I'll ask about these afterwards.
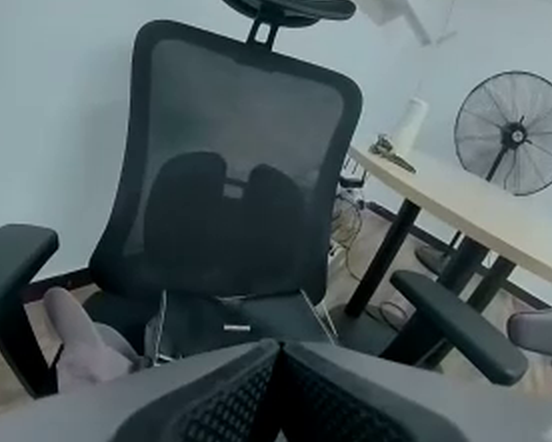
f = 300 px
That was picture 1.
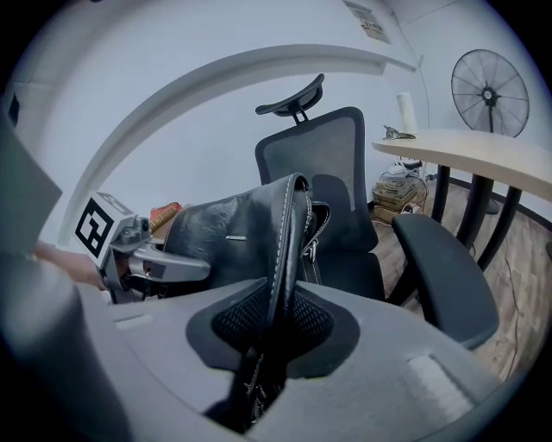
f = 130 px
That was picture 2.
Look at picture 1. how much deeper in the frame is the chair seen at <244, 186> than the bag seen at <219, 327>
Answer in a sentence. The front-to-back separation from the bag seen at <219, 327> back to the chair seen at <244, 186> is 174mm.
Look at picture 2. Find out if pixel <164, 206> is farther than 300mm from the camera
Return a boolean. true
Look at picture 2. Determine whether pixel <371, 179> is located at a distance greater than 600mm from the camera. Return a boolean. true
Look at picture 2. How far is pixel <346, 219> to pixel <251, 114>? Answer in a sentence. The 3D distance between pixel <346, 219> and pixel <251, 114> comes to 810mm.
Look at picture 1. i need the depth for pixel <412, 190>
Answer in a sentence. The range from the camera to pixel <412, 190> is 524mm.
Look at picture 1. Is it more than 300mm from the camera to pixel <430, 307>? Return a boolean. true
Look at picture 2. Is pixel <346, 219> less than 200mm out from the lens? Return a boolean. false
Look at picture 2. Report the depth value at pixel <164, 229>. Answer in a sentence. In camera coordinates, pixel <164, 229> has a depth of 445mm.
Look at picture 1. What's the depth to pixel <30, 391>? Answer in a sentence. Looking through the camera, pixel <30, 391> is about 300mm away.
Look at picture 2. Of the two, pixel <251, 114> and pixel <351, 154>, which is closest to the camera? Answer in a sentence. In the depth comparison of pixel <251, 114> and pixel <351, 154>, the closer one is pixel <351, 154>.
